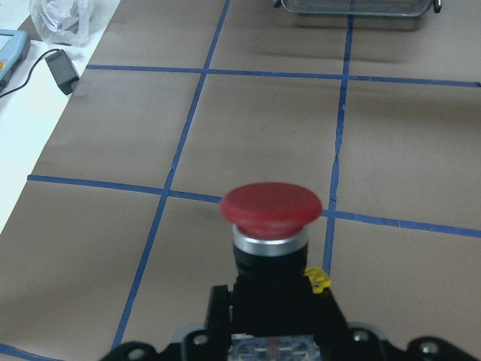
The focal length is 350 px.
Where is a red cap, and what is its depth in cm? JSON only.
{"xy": [267, 210], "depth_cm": 12.5}
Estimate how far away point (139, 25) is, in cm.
69.3
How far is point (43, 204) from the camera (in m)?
0.535
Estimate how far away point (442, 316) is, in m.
0.390
